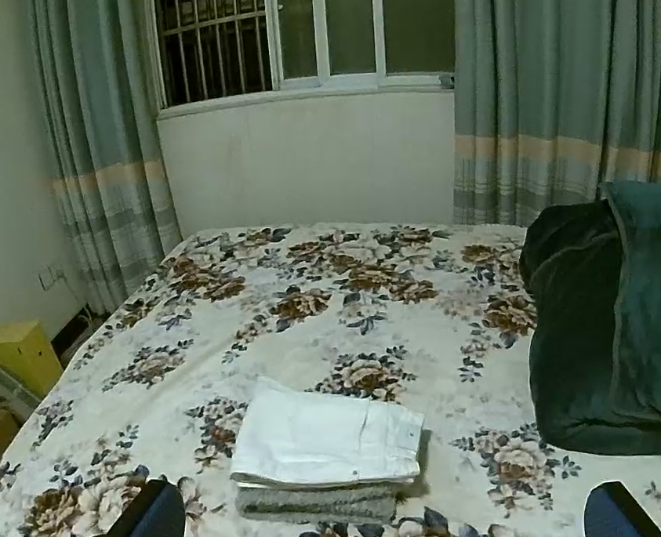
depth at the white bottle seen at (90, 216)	white bottle not found
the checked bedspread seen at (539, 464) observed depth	not in frame
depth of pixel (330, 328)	1.28 m
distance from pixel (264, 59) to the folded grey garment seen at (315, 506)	2.00 m
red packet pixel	no red packet in view
